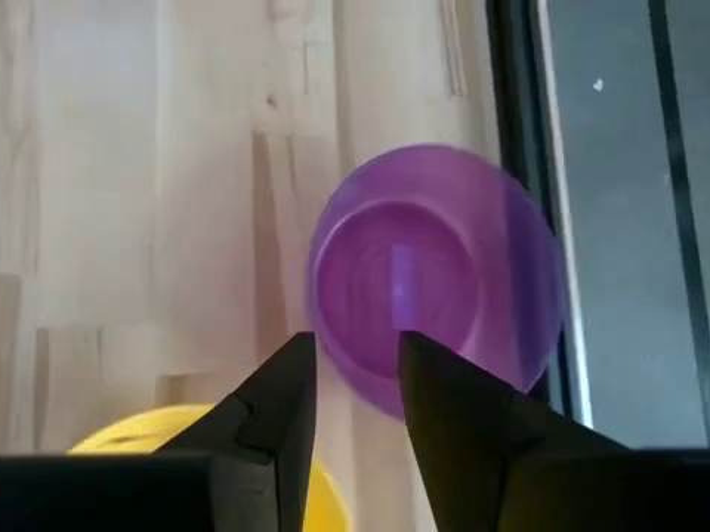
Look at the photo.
Question: Guess how far the purple bowl @ (435, 281) is from the lens.
(1) 0.253 metres (2) 0.178 metres (3) 0.360 metres
Answer: 1

Question: the surface at (272, 433) further from lens than the surface at (51, 27)
(1) No (2) Yes
Answer: 1

Question: Is the surface at (496, 83) further away from the camera than the surface at (687, 98)?
(1) Yes (2) No
Answer: 2

Question: Please give distance of the surface at (687, 98) from the purple bowl @ (435, 281).
(1) 0.921 metres (2) 1.817 metres
Answer: 2

Question: Please identify which of the surface at (514, 274) and the surface at (25, 251) is nearest the camera.
(1) the surface at (25, 251) (2) the surface at (514, 274)
Answer: 1

Question: How far away from the viewer does the surface at (654, 220) sit?
(1) 5.763 metres (2) 11.388 metres (3) 1.476 metres (4) 2.916 metres
Answer: 3

